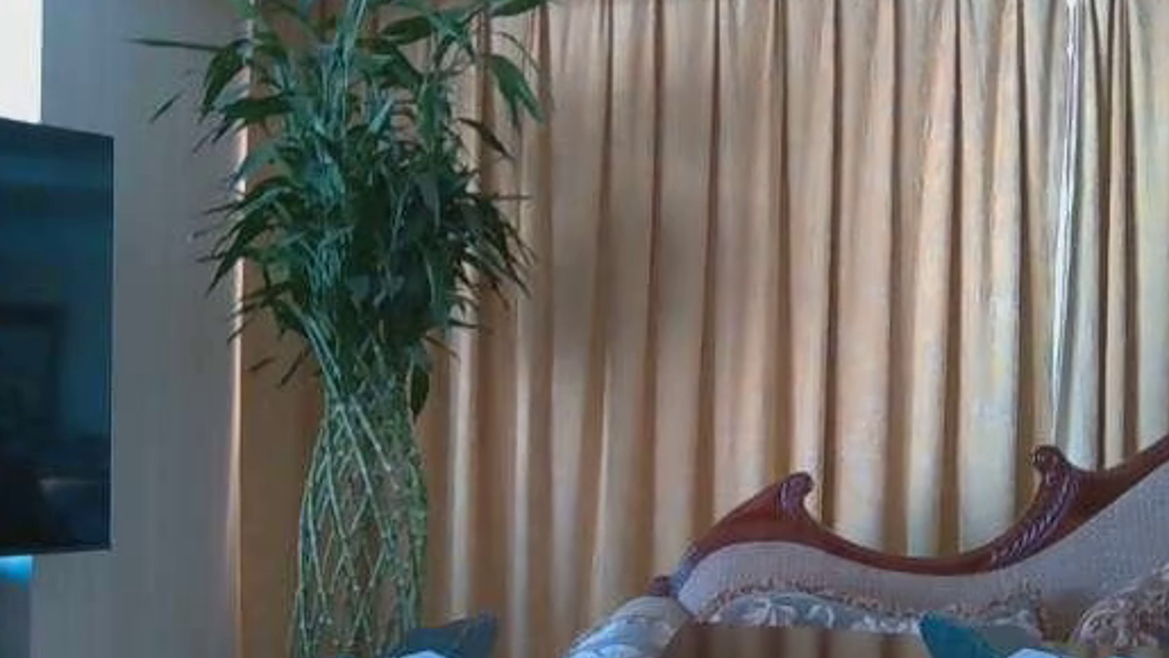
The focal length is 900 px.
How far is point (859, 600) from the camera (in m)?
1.87
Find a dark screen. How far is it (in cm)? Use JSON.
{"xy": [17, 332], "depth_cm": 188.6}
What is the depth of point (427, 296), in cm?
205.0
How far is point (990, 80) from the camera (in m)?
2.52
